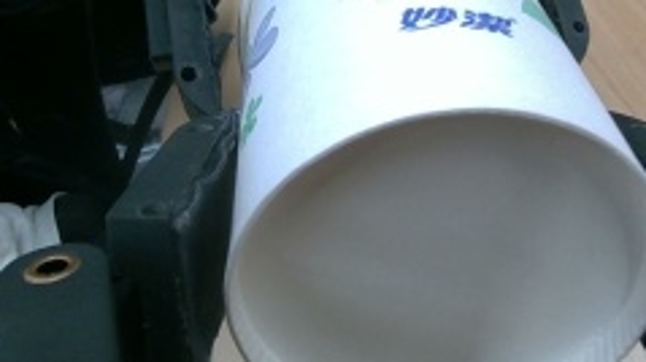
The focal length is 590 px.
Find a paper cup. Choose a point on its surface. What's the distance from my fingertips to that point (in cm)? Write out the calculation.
Where the fingertips would meet: at (410, 155), depth ≈ 11.2 cm
Paper cup: at (447, 274), depth ≈ 7.2 cm
Ahead = object depth − fingertip depth = 7.2 − 11.2 = -4.0 cm
Right of the fingertips ≈ 0.1 cm
Down from the fingertips ≈ 1.2 cm
Distance = √(ahead² + right² + down²) = √((-4.0)² + 0.1² + 1.2²) = 4.2 cm
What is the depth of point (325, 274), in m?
0.071
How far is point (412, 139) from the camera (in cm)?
6.3
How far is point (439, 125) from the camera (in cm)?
6.3
